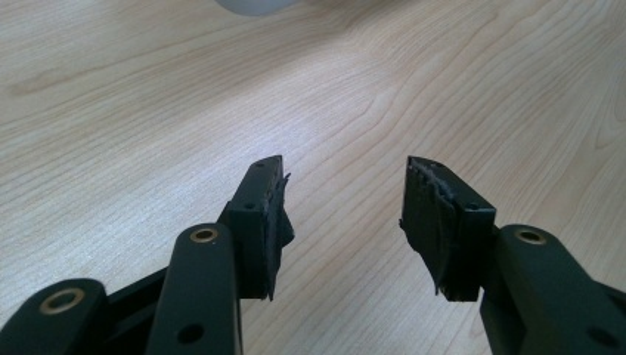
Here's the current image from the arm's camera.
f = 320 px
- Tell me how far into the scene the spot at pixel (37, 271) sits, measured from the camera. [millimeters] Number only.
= 119
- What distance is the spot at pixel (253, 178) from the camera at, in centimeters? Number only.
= 9.1
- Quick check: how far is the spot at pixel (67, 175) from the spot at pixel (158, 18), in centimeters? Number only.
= 9.3
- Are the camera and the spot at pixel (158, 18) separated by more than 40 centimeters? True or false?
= false
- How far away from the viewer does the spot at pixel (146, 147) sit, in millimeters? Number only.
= 145
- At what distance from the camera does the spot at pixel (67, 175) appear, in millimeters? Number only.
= 132
